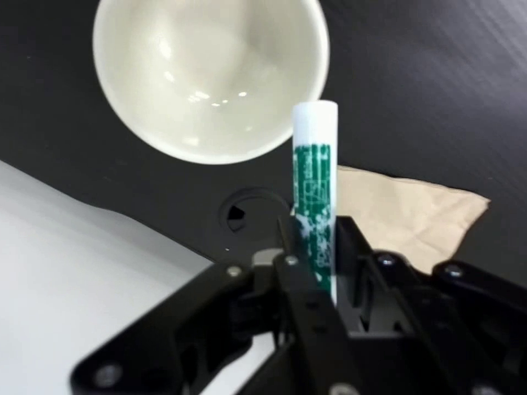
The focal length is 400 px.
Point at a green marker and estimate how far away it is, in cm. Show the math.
Location: (314, 114)
Edge pixels: (294, 201), (335, 201)
Size in pixels = 335 - 294 = 41 px
True size ~ 1.7 cm
Depth = focal length * true size / size in pixels = 400 * 1.7 / 41 = 16.6 cm
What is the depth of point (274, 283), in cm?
12.4
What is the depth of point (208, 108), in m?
0.292
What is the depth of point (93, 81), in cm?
29.7
